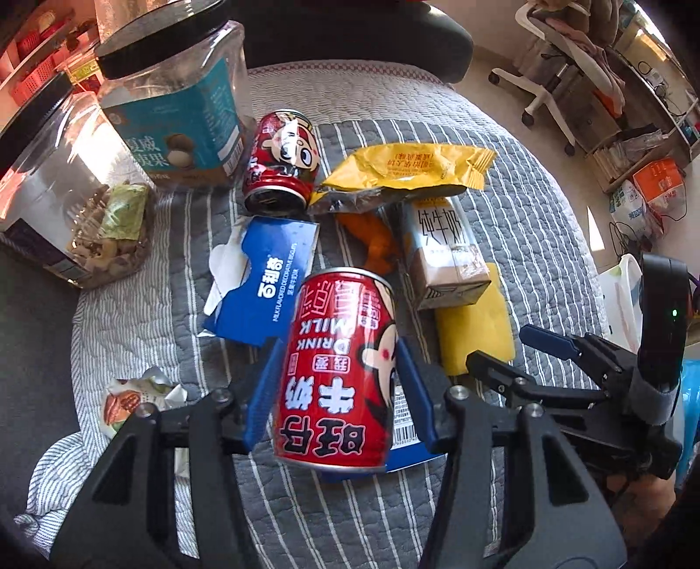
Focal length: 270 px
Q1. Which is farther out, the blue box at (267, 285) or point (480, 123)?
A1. Point (480, 123).

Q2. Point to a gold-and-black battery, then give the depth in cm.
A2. Not in the image.

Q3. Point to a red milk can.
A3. (339, 372)

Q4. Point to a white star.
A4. White star not visible.

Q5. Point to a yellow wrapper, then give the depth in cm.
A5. (407, 169), 18.7 cm

